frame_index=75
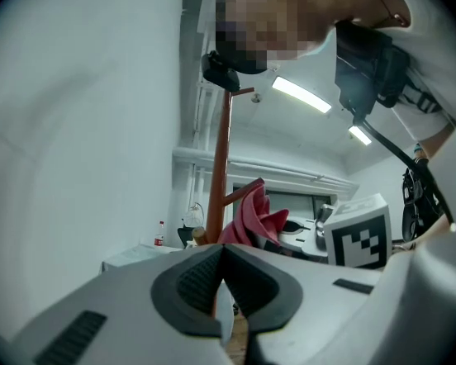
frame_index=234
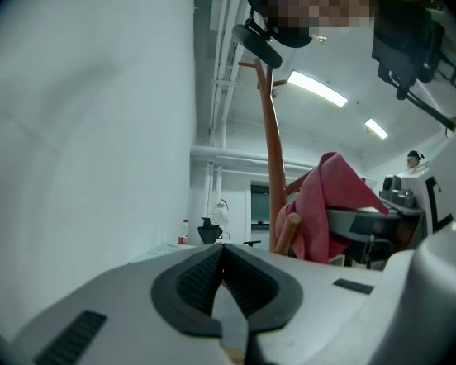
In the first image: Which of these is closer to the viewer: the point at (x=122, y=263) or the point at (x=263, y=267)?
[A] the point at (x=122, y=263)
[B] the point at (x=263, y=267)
[B] the point at (x=263, y=267)
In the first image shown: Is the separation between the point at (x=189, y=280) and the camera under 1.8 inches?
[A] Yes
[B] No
[B] No
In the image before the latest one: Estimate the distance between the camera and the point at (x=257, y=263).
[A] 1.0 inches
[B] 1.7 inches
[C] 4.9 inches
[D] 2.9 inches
[D] 2.9 inches
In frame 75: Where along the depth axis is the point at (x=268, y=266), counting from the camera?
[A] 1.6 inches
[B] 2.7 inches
[B] 2.7 inches
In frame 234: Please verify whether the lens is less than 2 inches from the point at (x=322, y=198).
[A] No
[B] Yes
[A] No
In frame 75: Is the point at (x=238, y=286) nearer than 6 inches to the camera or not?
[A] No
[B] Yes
[B] Yes
